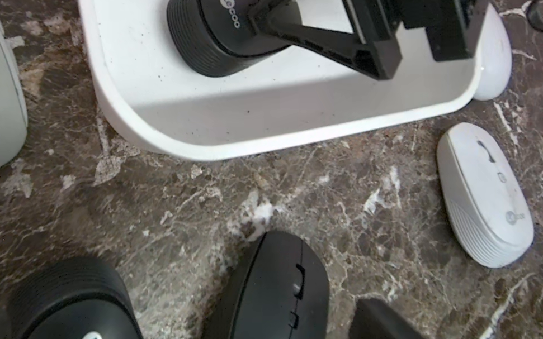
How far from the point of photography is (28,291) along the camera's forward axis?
0.508 feet

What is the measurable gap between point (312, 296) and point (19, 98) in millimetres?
181

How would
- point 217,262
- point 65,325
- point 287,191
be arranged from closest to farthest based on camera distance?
point 65,325
point 217,262
point 287,191

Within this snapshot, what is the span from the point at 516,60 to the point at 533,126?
60mm

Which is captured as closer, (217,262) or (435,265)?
(217,262)

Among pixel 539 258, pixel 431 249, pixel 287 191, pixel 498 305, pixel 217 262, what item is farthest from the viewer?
pixel 539 258

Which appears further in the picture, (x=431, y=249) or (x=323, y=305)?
(x=431, y=249)

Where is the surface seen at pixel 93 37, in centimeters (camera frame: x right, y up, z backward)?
(-6.9, 4.8, -13.0)

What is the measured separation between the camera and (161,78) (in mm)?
213

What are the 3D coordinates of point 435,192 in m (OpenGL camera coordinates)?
(0.118, -0.013, -0.329)

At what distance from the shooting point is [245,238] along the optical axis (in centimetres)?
23.6

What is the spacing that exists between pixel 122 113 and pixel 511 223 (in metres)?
0.286

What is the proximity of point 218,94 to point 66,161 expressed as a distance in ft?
0.327

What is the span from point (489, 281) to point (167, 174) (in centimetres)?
26.3

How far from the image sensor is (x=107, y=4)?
197mm

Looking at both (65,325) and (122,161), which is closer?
(65,325)

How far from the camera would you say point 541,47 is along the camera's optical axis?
0.439 m

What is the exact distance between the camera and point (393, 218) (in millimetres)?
302

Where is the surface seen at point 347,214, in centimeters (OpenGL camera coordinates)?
(4.7, -2.6, -28.0)

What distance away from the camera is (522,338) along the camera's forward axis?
35.6 cm

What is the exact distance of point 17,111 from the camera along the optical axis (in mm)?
147

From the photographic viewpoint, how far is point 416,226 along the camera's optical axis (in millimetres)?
313

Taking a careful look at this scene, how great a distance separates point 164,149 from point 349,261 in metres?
0.170
